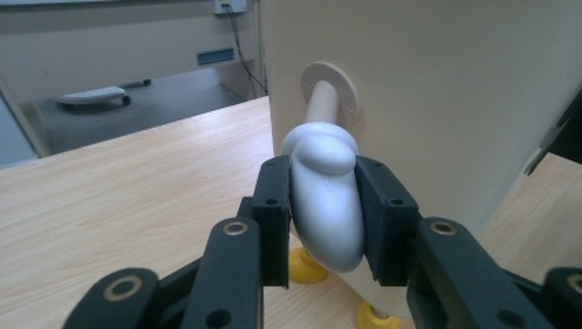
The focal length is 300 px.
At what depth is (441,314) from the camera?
63mm

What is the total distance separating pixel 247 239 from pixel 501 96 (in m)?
0.110

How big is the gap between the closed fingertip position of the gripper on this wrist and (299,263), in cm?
18.8

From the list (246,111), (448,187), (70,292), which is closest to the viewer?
(448,187)

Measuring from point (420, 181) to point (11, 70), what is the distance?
5.029 feet

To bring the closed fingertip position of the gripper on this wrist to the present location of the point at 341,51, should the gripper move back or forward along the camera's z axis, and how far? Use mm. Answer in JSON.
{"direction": "forward", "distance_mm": 26}

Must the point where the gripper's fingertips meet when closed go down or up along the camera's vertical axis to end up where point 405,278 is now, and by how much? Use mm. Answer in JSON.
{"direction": "down", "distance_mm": 23}

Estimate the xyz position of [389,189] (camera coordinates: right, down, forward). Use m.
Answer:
(0.026, 0.007, 0.080)

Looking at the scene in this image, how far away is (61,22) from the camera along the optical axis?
113.1cm

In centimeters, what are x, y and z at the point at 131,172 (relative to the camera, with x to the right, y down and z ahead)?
(-22.7, 1.1, 42.0)

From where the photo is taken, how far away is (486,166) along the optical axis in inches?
5.06

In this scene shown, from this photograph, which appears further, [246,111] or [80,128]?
[80,128]

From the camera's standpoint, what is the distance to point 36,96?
3.961 ft

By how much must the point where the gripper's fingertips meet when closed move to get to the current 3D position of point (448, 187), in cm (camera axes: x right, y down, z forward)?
(5.8, 0.2, 1.5)

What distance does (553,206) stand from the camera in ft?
1.314

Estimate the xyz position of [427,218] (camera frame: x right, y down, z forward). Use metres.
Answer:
(0.033, 0.013, 0.073)

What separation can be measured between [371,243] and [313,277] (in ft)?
0.714

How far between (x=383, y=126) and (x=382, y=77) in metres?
0.025

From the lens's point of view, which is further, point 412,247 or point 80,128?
point 80,128

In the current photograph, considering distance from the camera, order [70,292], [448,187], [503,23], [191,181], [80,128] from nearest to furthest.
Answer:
[503,23], [448,187], [70,292], [191,181], [80,128]

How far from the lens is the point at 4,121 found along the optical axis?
3.809 ft

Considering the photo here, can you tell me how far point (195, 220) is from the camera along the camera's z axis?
35.1 centimetres

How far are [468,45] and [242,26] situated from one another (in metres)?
1.652

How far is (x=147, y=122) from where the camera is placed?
169.8 centimetres

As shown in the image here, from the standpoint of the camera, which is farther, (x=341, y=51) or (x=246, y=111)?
(x=246, y=111)

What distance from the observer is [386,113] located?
0.134m

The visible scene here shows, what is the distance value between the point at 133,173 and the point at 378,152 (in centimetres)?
37.6
